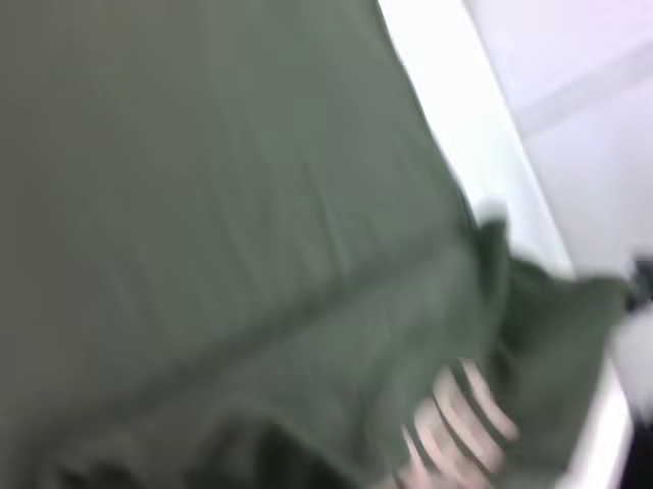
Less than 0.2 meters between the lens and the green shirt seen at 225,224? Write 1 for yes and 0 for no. 0
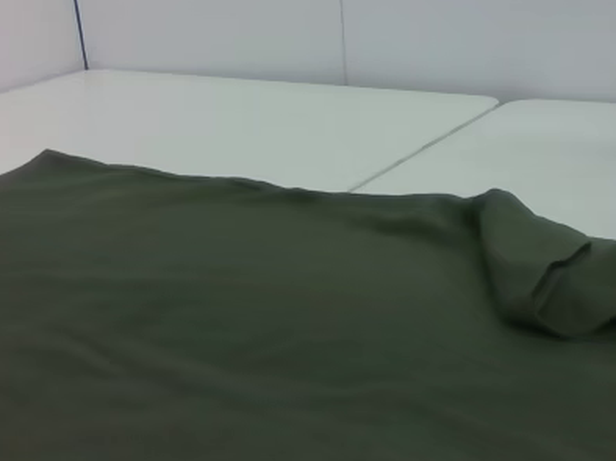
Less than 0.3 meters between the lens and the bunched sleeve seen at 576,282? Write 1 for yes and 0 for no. 0
